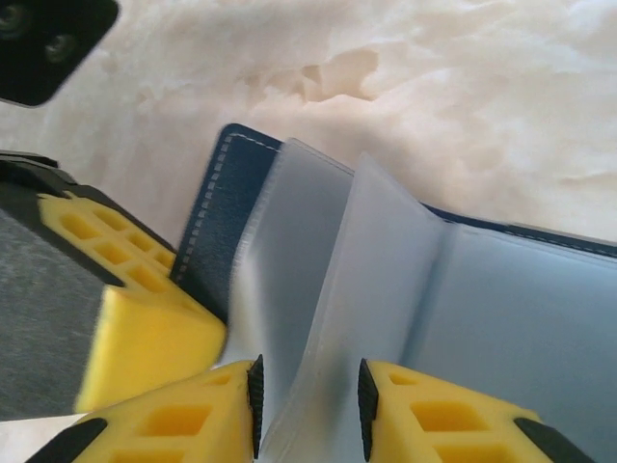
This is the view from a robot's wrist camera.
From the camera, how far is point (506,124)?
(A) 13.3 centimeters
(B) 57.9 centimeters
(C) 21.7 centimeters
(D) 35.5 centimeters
(A)
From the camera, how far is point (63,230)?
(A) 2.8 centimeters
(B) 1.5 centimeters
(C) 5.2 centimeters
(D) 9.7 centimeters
(D)
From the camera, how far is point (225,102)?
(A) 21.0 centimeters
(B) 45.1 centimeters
(A)
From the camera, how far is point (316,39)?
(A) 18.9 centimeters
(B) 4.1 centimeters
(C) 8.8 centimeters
(A)
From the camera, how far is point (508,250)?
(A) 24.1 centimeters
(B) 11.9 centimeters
(B)
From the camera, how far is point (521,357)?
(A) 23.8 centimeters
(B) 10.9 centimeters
(B)
